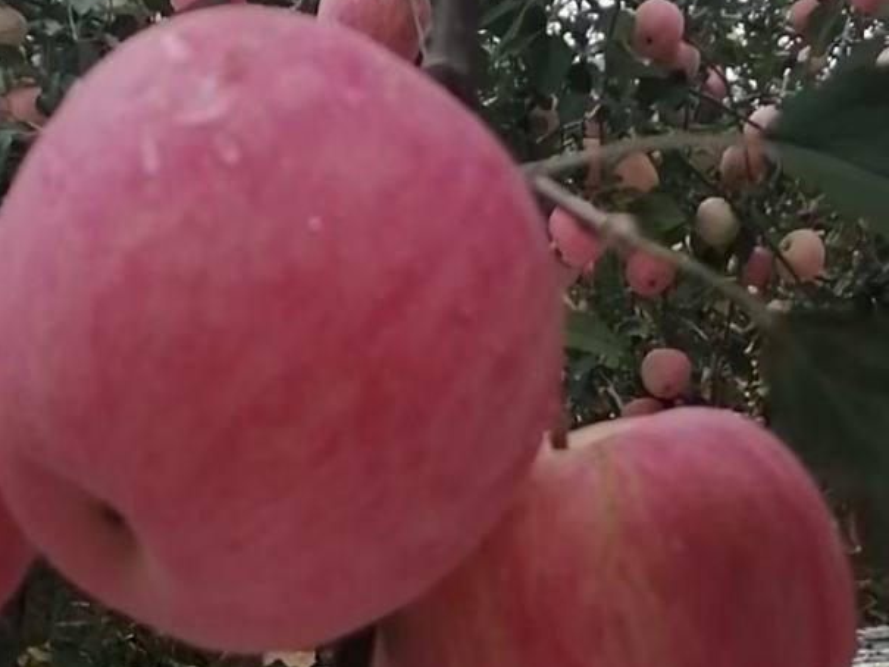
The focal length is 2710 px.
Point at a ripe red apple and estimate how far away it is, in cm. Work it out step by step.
Pixel: (262, 331)
Edge pixels: (241, 647), (282, 11)
Size in the image = √((282 − 241)² + (647 − 11)²) = 637 px
Real size ≈ 7.6 cm
Depth = focal length × real size ÷ size in the image = 2710 × 7.6 ÷ 637 = 32.3 cm
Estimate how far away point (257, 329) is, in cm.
31.8
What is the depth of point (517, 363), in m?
0.33
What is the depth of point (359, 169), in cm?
32.3
